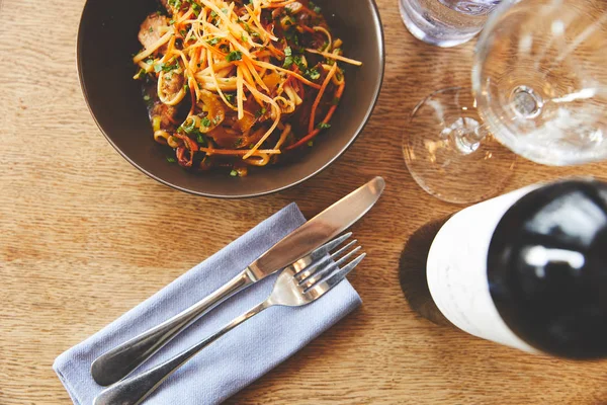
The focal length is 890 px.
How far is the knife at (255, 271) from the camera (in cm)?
58.1
